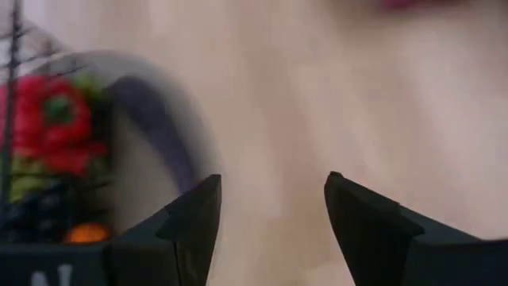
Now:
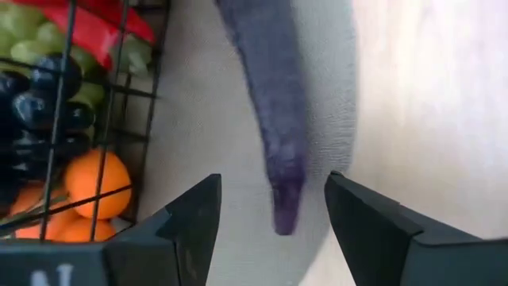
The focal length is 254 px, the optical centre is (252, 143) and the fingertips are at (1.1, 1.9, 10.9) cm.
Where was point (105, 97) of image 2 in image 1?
[78, 195]
